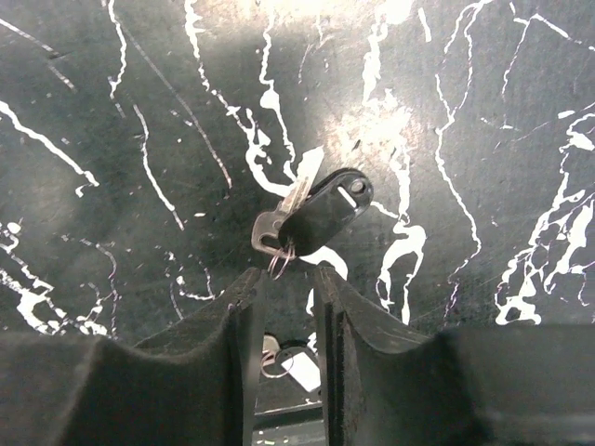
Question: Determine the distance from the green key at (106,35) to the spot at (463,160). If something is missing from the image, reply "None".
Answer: None

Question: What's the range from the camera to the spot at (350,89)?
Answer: ~14.2cm

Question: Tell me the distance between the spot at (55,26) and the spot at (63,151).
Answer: ~4.5cm

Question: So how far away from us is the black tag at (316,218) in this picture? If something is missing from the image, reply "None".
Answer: ~16.3cm

